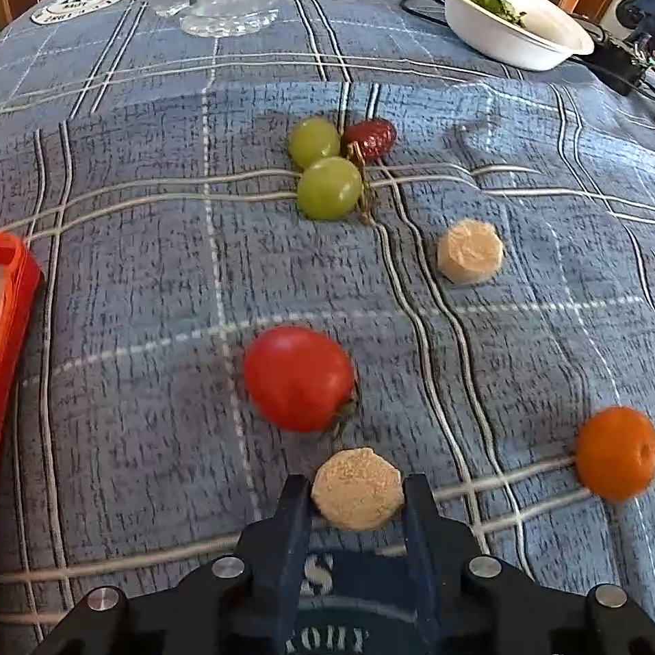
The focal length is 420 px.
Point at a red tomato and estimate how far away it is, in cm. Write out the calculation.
Location: (298, 375)
Edge pixels: (251, 343), (339, 408)
Apparent span = √((339 − 251)² + (408 − 343)²) = 109 px
Actual span ≈ 3.3 cm
Depth = focal length × actual span ÷ apparent span = 420 × 3.3 ÷ 109 = 12.7 cm
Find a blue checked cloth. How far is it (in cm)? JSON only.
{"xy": [126, 143], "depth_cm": 16.2}
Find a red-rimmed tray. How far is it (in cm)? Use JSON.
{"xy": [1, 267], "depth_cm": 12.2}
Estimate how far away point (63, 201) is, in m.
0.150
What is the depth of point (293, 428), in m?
0.123
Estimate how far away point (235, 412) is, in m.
0.133
